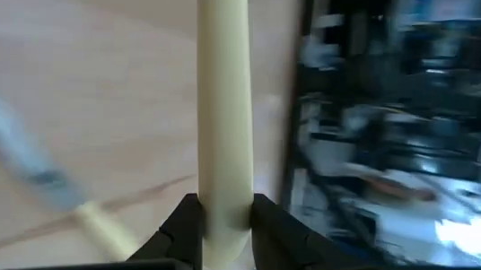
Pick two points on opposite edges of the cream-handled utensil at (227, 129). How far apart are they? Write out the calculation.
Physical span ≈ 1.8 cm
Opposite edges: (197, 129), (252, 129)
Apparent span = 252 - 197 = 55 px
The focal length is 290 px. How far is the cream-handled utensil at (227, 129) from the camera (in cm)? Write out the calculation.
Depth = focal length × physical span / apparent span = 290 × 1.8 / 55 = 9.5 cm
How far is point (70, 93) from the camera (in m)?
0.18
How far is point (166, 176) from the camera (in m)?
0.28
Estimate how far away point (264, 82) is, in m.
0.44
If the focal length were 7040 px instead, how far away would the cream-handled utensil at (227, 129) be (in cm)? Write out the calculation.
Depth = focal length × physical span / apparent span = 7040 × 1.8 / 55 = 230.4 cm
